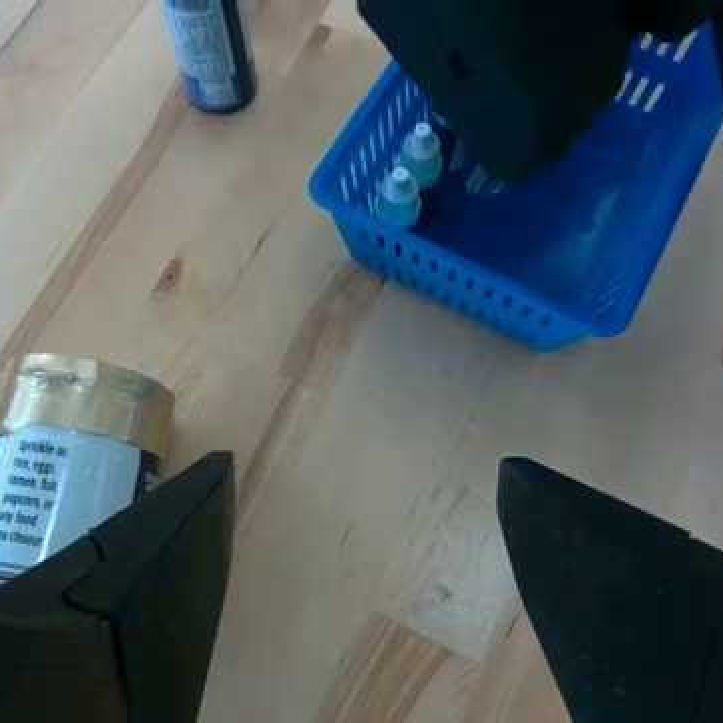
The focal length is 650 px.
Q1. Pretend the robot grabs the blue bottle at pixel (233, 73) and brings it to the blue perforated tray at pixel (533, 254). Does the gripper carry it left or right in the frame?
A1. right

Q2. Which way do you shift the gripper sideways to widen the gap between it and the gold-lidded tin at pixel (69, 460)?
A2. right

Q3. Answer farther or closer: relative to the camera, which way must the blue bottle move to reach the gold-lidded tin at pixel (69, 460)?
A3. closer

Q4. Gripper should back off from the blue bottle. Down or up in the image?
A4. down

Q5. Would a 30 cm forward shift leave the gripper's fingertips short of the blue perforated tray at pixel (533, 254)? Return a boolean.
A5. false

